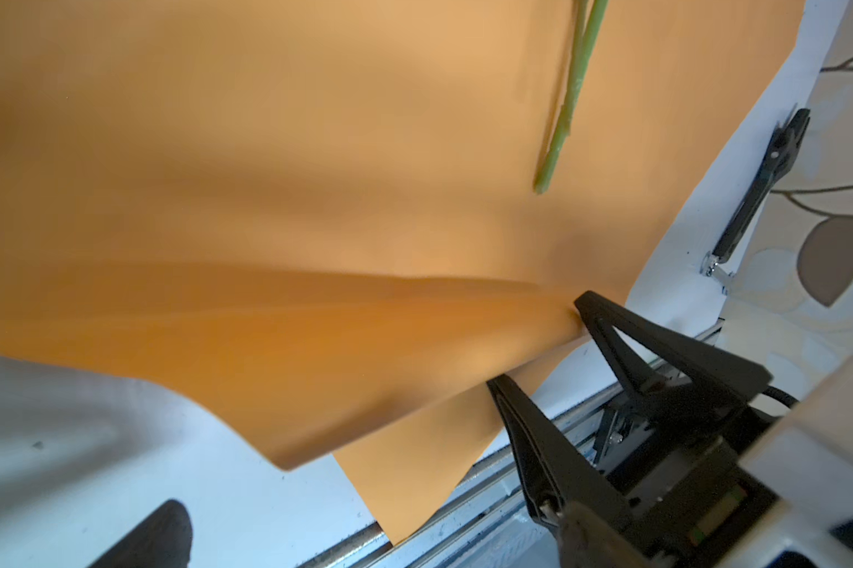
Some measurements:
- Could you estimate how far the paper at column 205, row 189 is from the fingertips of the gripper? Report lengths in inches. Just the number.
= 3.7
